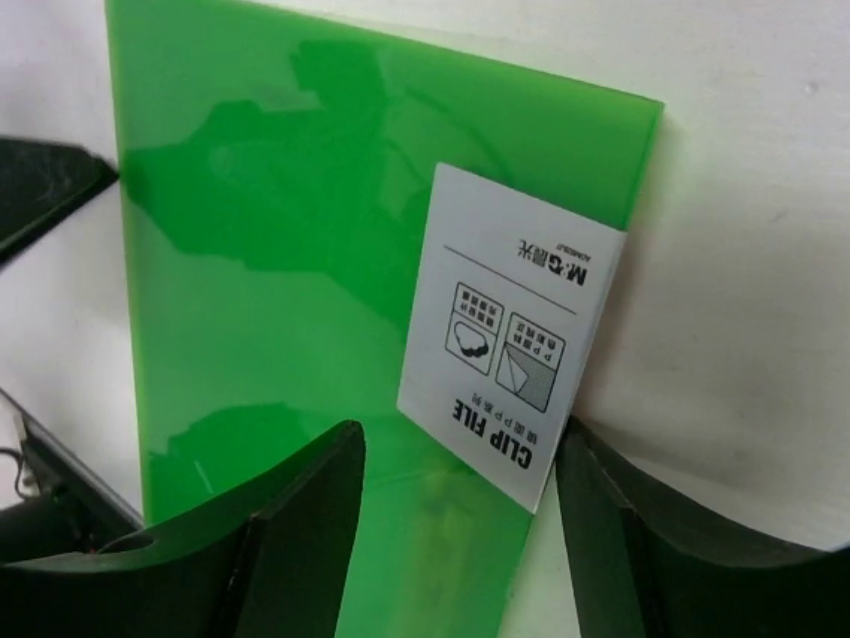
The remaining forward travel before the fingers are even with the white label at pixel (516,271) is 24 millimetres.
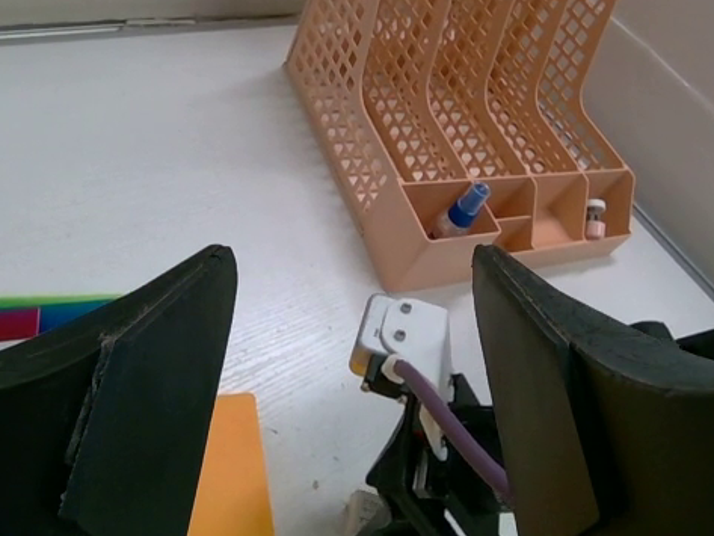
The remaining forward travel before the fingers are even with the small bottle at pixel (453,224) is 216 millimetres.
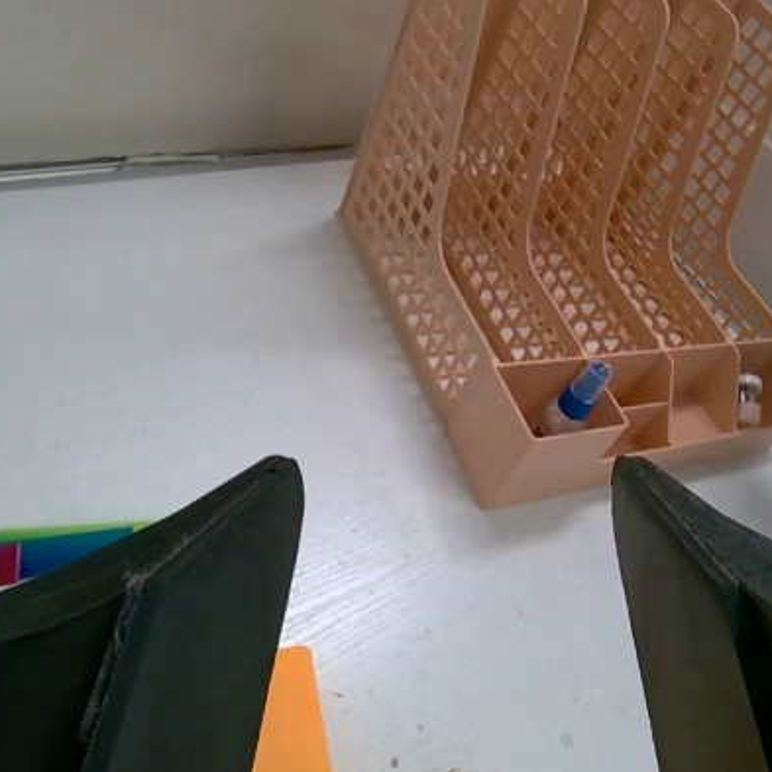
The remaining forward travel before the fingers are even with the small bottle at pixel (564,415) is 222 millimetres.
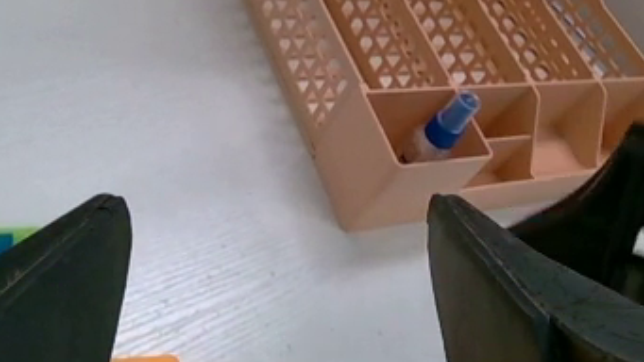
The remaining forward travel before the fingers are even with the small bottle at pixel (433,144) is 222 millimetres.
